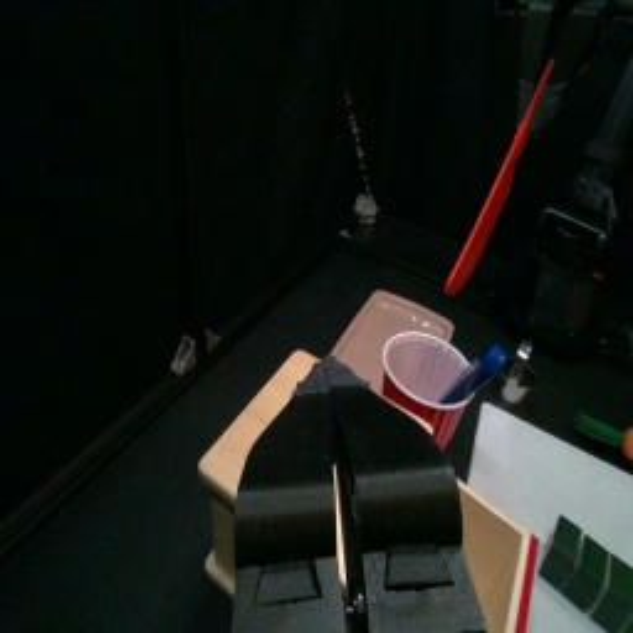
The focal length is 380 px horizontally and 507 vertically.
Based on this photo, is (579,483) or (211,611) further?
(579,483)

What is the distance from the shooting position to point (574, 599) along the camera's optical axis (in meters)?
0.34

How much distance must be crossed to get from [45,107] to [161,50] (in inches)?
4.69

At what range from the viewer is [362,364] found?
553 millimetres

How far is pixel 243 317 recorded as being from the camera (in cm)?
58.2

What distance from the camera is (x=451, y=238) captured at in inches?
32.02

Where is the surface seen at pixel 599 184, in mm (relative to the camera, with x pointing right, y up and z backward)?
(406, 150, -542)

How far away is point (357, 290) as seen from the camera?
0.70 meters

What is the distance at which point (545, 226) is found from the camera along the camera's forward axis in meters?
0.57

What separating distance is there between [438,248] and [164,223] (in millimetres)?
569

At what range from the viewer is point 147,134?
15.34 inches

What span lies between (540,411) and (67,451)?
585 millimetres

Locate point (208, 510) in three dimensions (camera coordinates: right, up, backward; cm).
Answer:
(-11.2, -14.6, -39.4)

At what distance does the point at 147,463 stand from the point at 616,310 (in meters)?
0.81

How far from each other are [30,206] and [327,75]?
1.501ft

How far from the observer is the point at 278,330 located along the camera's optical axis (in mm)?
600

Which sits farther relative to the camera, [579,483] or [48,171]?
[579,483]

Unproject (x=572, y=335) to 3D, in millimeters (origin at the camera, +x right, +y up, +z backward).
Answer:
(404, -14, -597)

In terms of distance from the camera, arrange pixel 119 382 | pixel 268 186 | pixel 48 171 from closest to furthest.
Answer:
pixel 48 171 < pixel 119 382 < pixel 268 186

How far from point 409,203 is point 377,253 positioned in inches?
5.87

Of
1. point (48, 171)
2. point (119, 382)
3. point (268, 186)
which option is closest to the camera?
point (48, 171)

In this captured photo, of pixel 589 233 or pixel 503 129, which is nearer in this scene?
pixel 589 233

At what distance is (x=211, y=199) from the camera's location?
48.9 cm
